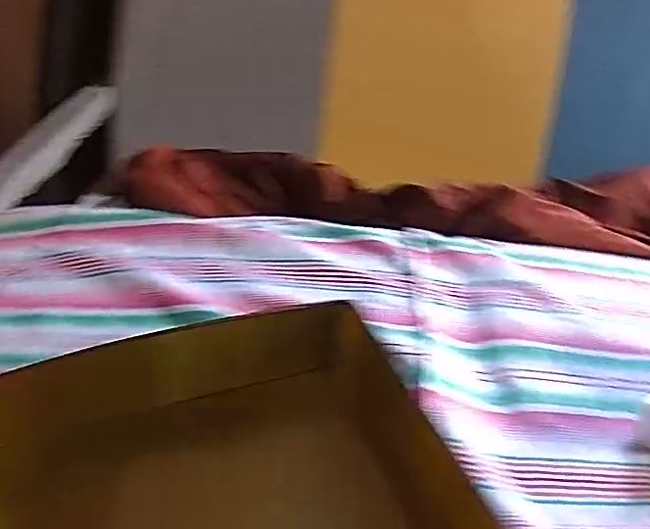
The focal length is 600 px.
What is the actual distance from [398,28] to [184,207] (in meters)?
0.549

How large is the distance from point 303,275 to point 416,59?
623mm

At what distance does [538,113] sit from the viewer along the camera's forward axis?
0.971 metres

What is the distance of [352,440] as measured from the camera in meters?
0.326

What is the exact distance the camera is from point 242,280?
1.490 feet

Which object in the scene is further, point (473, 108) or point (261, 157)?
point (473, 108)

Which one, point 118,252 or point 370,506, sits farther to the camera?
point 118,252

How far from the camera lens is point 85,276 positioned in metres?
0.467

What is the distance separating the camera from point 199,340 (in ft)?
1.091

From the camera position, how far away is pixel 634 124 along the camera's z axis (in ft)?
3.175

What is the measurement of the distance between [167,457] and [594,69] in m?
0.944

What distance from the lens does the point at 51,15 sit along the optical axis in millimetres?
1007

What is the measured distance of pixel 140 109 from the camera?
1.011m

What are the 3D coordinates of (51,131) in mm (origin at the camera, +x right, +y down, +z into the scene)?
(-411, -213, 822)

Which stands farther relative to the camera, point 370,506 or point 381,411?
point 381,411

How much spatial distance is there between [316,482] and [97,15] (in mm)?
1018

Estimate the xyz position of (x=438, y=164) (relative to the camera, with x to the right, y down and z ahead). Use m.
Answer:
(0.187, -0.176, 1.017)
